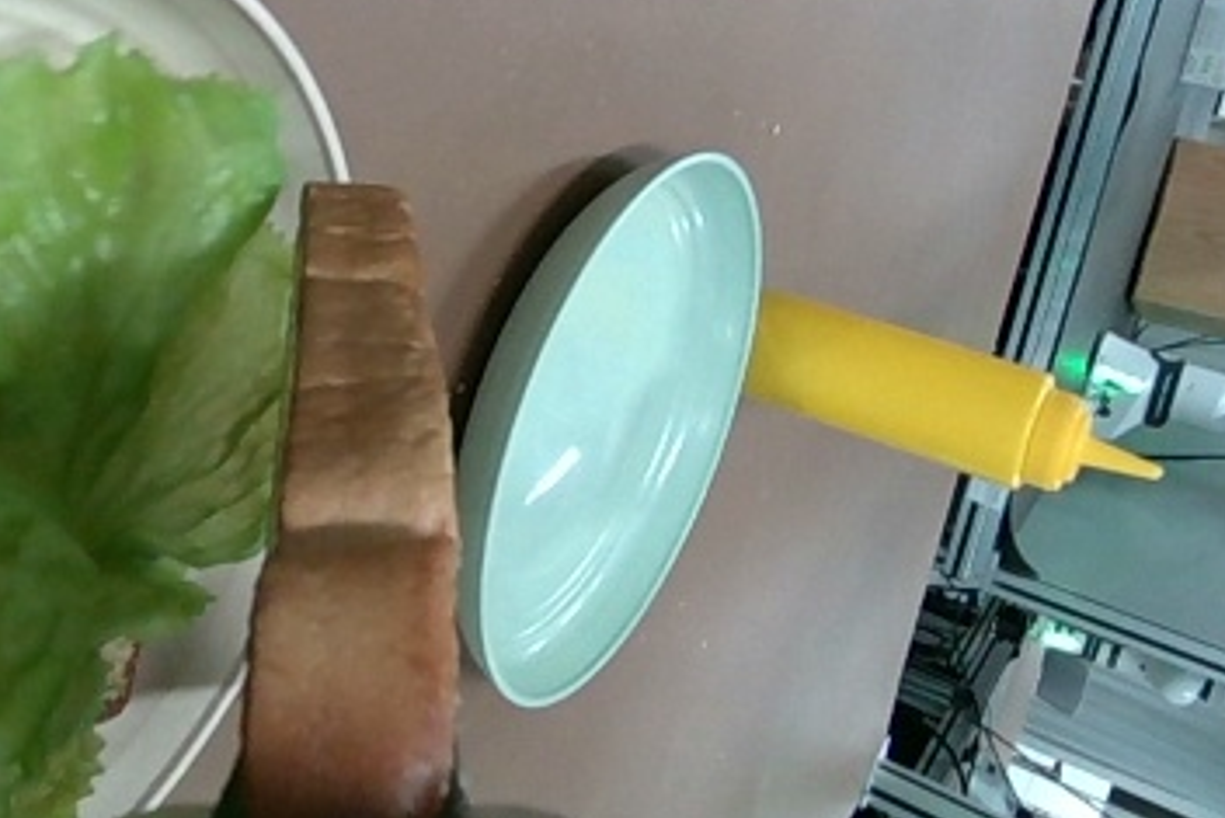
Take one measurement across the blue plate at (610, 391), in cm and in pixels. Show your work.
Actual size ≈ 19.3 cm
Edge pixels: (497, 687), (702, 154)
Apparent size = √((702 - 497)² + (687 - 154)²) = 571 px
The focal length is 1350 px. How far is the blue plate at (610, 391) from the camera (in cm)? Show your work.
Depth = focal length × actual size / apparent size = 1350 × 19.3 / 571 = 45.6 cm
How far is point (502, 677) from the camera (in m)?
0.450
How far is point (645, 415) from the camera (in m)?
0.532
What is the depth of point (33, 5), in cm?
21.9
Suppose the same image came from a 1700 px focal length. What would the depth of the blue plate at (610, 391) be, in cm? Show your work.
Depth = focal length × actual size / apparent size = 1700 × 19.3 / 571 = 57.5 cm
